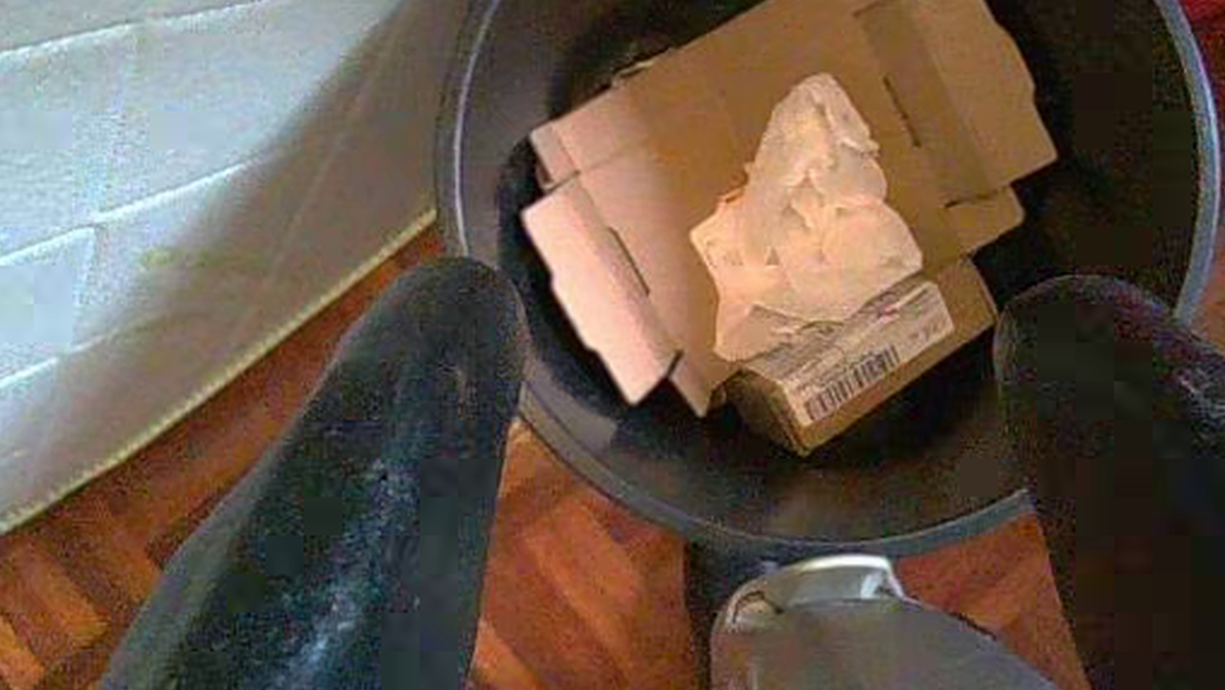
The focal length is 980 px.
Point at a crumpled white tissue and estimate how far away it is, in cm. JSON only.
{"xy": [804, 218], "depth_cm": 48.2}
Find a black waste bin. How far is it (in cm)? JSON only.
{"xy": [1127, 71], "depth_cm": 38.9}
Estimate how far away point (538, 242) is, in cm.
42.5
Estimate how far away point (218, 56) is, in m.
0.319
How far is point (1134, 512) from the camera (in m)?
0.075
